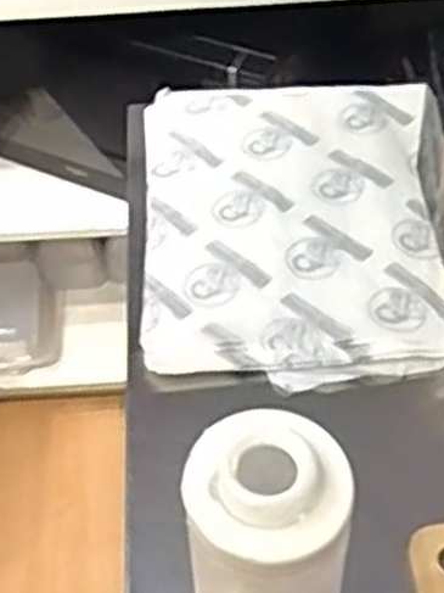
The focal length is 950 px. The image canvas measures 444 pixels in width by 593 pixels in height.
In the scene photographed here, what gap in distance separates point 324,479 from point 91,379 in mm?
1264

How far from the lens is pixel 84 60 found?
1180mm

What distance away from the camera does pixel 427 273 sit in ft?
2.40

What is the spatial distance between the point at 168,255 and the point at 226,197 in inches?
3.09

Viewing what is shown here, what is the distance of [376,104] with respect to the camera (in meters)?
0.87

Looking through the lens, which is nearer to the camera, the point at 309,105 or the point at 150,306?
the point at 150,306

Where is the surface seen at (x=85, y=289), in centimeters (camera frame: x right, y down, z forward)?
(-24.1, -1.4, 167.9)

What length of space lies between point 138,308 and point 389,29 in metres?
0.79

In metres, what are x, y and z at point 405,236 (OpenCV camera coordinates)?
(0.145, -0.048, 0.754)

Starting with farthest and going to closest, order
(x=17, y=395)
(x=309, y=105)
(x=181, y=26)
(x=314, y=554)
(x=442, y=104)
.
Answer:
1. (x=17, y=395)
2. (x=181, y=26)
3. (x=309, y=105)
4. (x=442, y=104)
5. (x=314, y=554)

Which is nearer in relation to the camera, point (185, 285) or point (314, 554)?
point (314, 554)

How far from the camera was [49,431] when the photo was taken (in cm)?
166.2

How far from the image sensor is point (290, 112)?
869 millimetres

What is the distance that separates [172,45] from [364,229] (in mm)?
505

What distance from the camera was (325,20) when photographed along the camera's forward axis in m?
1.31

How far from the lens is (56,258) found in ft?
5.37

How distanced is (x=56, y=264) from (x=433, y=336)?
1053 mm

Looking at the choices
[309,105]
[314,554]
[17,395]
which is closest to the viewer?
[314,554]

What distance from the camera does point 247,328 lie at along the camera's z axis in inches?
27.69

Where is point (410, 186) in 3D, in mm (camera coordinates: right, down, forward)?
(157, -92, 796)

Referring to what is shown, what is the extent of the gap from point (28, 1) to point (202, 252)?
0.44m

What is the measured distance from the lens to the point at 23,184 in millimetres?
1358

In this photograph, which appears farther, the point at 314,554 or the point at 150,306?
the point at 150,306
